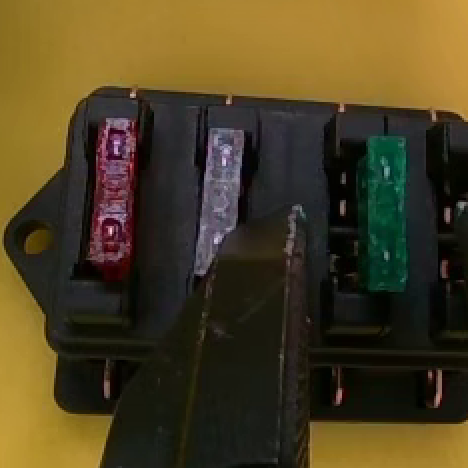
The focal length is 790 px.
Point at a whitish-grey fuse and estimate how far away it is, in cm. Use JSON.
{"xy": [223, 169], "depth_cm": 10.9}
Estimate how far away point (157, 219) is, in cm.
11.0
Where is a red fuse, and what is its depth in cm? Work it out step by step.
Location: (111, 231)
Opposite edges: (108, 281), (116, 119)
Size in pixels = √((116 - 108)² + (281 - 119)²) = 162 px
Real size ≈ 2.3 cm
Distance = focal length × real size / size in pixels = 790 × 2.3 / 162 = 11.2 cm
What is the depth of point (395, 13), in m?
0.141
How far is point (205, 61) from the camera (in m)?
0.133
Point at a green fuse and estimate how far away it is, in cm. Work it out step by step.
Location: (383, 171)
Opposite edges: (381, 136), (384, 290)
Size in pixels = √((384 - 381)² + (290 - 136)²) = 154 px
Real size ≈ 2.2 cm
Distance = focal length × real size / size in pixels = 790 × 2.2 / 154 = 11.3 cm
